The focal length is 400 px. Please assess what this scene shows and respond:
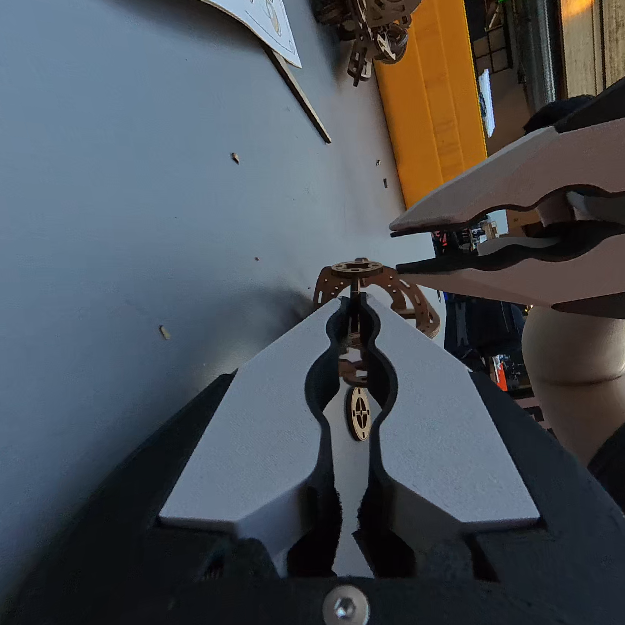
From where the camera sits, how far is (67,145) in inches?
3.66

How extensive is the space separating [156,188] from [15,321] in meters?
0.052

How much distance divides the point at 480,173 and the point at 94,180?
120mm

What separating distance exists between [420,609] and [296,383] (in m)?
0.054

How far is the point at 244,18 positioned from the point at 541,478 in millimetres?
178

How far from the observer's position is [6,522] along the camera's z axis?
68 mm

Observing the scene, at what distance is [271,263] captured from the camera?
0.162 m

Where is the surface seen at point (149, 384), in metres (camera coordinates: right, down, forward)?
(-0.037, 0.017, 0.098)

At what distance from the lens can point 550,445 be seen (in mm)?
70

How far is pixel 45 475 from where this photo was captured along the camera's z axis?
0.075m

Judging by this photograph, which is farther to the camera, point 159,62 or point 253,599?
point 159,62

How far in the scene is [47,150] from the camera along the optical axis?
3.49 inches

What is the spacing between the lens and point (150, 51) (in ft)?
0.405

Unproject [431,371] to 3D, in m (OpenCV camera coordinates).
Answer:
(0.030, 0.015, 0.093)

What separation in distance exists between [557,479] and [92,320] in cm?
9.6

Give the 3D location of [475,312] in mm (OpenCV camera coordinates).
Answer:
(1214, 11, 2780)

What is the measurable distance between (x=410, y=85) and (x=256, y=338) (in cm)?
41.5

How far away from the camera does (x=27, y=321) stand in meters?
0.078

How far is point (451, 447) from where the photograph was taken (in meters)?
0.073
